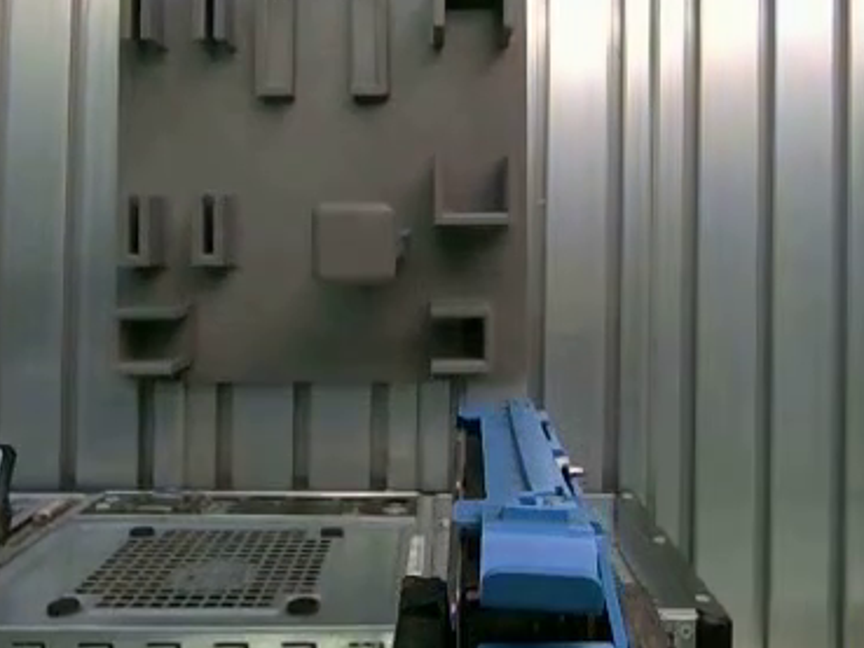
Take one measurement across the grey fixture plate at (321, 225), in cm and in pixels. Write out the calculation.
Real size: about 20.5 cm
Edges: (120, 169), (525, 169)
Size in the image = 525 - 120 = 405 px
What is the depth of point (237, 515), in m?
0.419
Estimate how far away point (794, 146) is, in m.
0.484
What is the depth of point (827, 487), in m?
0.481
